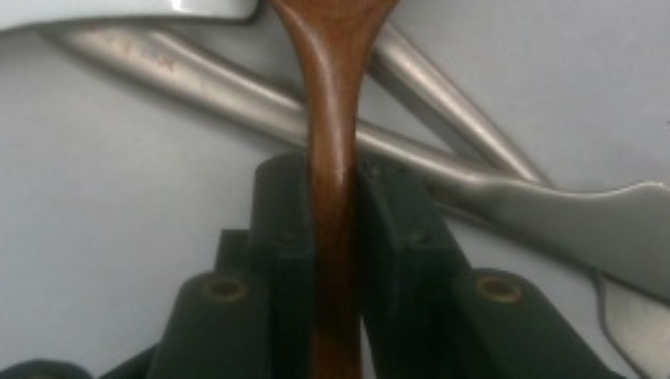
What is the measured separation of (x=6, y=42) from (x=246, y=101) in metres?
0.059

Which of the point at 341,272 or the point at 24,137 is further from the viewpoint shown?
the point at 24,137

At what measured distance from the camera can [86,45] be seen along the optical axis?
11.8 centimetres

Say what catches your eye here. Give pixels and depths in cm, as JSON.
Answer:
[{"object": "metal knife", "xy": [663, 238], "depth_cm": 11.9}]

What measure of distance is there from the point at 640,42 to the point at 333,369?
102 millimetres

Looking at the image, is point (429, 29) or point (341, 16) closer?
point (341, 16)

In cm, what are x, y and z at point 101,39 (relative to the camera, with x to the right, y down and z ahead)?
(-5.1, -3.3, 11.7)

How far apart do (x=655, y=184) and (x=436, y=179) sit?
4.3 centimetres

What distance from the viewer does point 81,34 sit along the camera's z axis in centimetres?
11.7

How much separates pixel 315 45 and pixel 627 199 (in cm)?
7.3

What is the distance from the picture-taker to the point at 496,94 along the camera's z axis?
129 millimetres

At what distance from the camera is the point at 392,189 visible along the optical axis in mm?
86

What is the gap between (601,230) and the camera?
120 millimetres

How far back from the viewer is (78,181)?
122 mm

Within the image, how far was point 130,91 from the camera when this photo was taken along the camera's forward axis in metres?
0.123

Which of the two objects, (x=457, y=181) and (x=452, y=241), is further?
(x=457, y=181)

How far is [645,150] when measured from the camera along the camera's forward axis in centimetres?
13.0

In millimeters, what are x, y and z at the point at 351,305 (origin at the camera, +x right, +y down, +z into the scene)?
(2, 18, 88)
